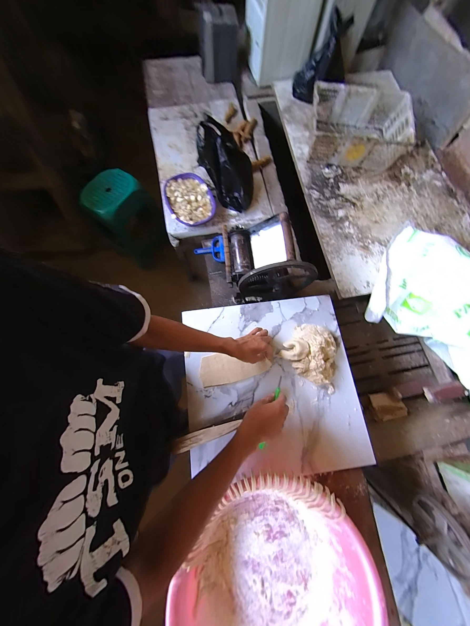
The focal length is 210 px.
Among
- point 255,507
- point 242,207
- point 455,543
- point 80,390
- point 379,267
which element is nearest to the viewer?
point 80,390

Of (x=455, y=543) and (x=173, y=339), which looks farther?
(x=455, y=543)

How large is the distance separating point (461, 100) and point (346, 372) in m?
1.488

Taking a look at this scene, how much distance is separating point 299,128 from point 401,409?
1.539 m

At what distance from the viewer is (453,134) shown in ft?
3.557

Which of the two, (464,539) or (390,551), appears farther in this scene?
(390,551)

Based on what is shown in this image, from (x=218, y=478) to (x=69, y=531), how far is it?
222mm

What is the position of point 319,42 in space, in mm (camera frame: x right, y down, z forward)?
(449, -1432, 1111)

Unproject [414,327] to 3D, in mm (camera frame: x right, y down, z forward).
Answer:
(702, 56, 823)

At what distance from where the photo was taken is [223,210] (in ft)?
3.456

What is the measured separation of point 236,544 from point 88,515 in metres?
0.487

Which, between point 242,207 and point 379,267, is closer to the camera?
point 379,267

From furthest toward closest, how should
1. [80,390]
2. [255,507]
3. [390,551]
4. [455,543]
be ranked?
[390,551], [455,543], [255,507], [80,390]

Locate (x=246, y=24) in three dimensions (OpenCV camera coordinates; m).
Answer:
(0.062, -1.594, 1.161)

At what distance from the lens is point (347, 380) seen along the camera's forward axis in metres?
0.636

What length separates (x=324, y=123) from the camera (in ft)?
3.905

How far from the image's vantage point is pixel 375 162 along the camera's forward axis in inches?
42.48

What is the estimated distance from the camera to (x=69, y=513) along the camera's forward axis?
206 millimetres

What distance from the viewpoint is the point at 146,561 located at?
286 millimetres

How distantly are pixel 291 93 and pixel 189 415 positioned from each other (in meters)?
1.826

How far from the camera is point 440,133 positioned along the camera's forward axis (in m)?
1.152

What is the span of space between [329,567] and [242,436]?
0.431m

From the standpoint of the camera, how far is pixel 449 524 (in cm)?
62.7
